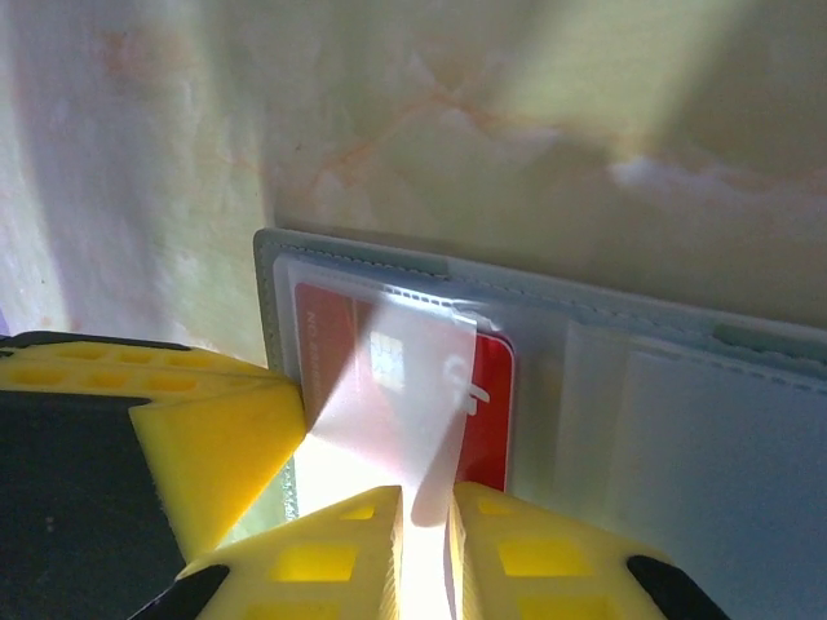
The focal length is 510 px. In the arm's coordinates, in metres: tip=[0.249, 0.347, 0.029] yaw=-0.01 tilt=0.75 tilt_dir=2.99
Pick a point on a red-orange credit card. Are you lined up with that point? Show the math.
Red-orange credit card: at (490, 413)
Spot straight below the gripper: (444, 493)
Gap right in the image ≈ 0.009 m
Gap up in the image ≈ 0.020 m
Image right, in the arm's axes = (cos(yaw), sin(yaw)) = (cos(-0.01), sin(-0.01)) = (1.000, -0.010)
Image up, in the arm's axes = (-sin(yaw), cos(yaw)) = (0.010, 1.000)
Move = gap right * image right + gap up * image up = 0.009 * (1.000, -0.010) + 0.020 * (0.010, 1.000) = (0.009, 0.020) m
New position = tip + move = (0.249, 0.347) + (0.009, 0.020) = (0.258, 0.367) m
Distance to move = sqrt(0.009^2 + 0.020^2) = 0.022 m
Lined up (within 0.02 m)? 0.022 >= 0.02, so no
